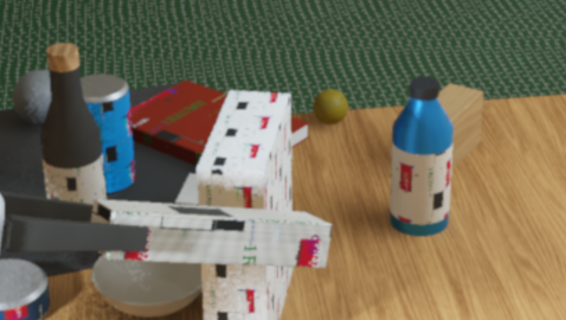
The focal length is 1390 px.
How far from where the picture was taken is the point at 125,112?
4.970 feet

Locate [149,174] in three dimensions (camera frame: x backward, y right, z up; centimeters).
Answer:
(-158.8, -15.3, -1.7)

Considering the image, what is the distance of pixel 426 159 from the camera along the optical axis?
1.43 metres

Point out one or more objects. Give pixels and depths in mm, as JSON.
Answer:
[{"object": "box", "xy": [246, 180], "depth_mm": 1193}, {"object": "ball", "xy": [32, 96], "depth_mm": 1655}, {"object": "bottle", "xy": [71, 142], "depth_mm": 1357}, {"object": "bowl", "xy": [146, 285], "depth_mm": 1388}]

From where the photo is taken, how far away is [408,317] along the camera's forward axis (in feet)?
4.41

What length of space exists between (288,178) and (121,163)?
0.877 ft

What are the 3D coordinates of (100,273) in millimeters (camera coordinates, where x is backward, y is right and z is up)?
(-1369, -180, -112)

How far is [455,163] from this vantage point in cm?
159.4

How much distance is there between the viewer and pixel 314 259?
1.13 meters

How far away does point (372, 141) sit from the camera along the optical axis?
5.427ft

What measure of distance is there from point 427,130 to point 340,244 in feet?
0.50

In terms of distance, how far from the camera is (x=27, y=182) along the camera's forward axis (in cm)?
157.4

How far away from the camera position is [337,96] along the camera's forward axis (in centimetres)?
166.9
